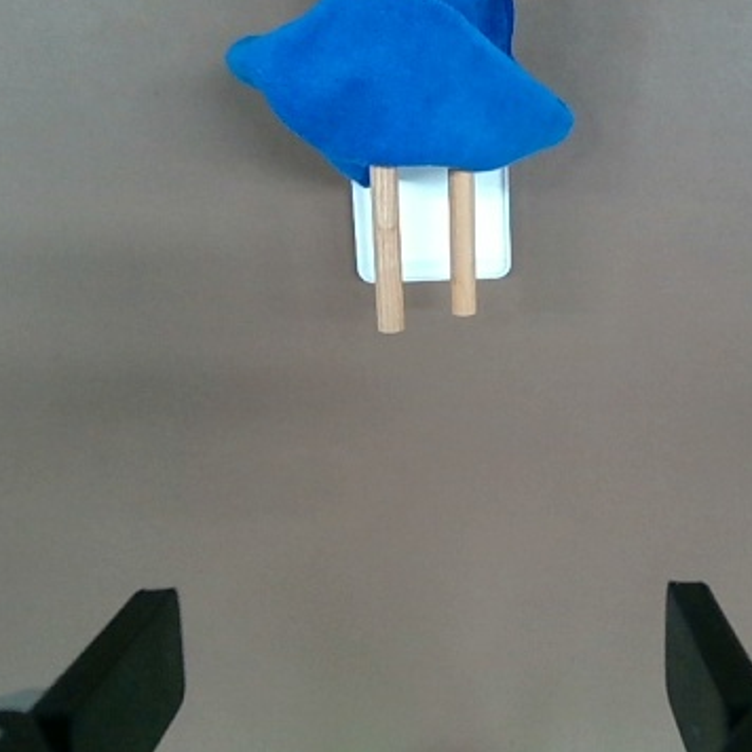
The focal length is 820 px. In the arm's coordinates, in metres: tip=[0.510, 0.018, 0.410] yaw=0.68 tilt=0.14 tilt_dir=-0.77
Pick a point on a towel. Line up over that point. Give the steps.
Towel: pixel (396, 81)
Spot straight below the gripper: (452, 274)
Error right in the picture ~ -0.024 m
Error up in the picture ~ 0.107 m
Picture right, in the arm's axes = (cos(yaw), sin(yaw)) = (cos(0.68), sin(0.68)) = (0.778, 0.629)
Picture up, in the arm's axes = (-sin(yaw), cos(yaw)) = (-0.629, 0.778)
Move = error right * picture right + error up * picture up = -0.024 * (0.778, 0.629) + 0.107 * (-0.629, 0.778) = (-0.086, 0.068) m
New position = tip + move = (0.510, 0.018) + (-0.086, 0.068) = (0.424, 0.086) m
Distance to move = sqrt((-0.086)**2 + 0.068**2) = 0.110 m
Lined up already (within 0.02 m)? 0.110 >= 0.02, so no
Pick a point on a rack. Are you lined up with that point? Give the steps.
Rack: pixel (387, 248)
Spot straight below the gripper: (452, 274)
Error right in the picture ~ -0.033 m
Error up in the picture ~ 0.021 m
Picture right, in the arm's axes = (cos(yaw), sin(yaw)) = (cos(0.68), sin(0.68)) = (0.778, 0.629)
Picture up, in the arm's axes = (-sin(yaw), cos(yaw)) = (-0.629, 0.778)
Move = error right * picture right + error up * picture up = -0.033 * (0.778, 0.629) + 0.021 * (-0.629, 0.778) = (-0.039, -0.004) m
New position = tip + move = (0.510, 0.018) + (-0.039, -0.004) = (0.471, 0.014) m
Distance to move = sqrt((-0.039)**2 + (-0.004)**2) = 0.039 m
Lined up (within 0.02 m)? 0.039 >= 0.02, so no
